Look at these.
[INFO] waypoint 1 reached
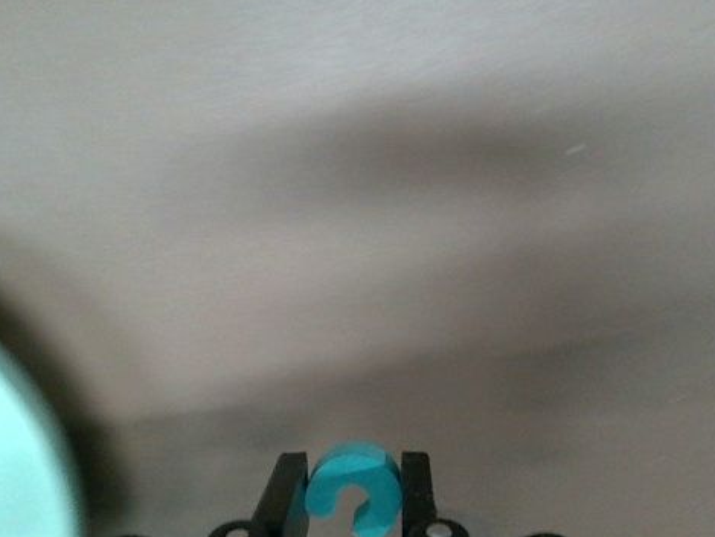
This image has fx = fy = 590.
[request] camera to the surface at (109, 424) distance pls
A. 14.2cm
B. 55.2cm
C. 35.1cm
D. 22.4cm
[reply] D
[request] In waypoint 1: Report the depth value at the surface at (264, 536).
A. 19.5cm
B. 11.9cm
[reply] B
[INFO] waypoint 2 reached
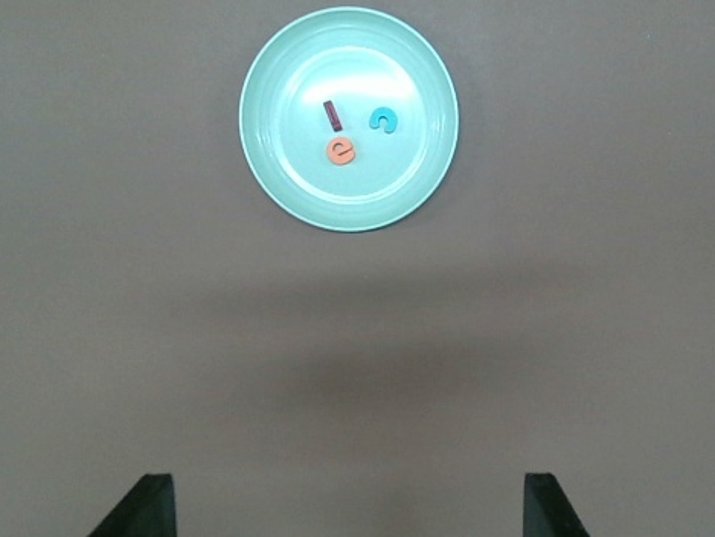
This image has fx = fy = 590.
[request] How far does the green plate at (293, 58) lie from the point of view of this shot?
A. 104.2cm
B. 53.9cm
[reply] B
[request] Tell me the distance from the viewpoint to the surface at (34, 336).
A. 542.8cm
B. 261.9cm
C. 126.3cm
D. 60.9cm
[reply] D
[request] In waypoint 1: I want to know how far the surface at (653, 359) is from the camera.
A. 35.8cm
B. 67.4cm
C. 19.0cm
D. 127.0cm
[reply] C
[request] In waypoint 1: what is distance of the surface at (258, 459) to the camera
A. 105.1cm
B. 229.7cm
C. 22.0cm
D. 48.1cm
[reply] C
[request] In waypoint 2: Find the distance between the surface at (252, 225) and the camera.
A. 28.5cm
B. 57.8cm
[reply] B
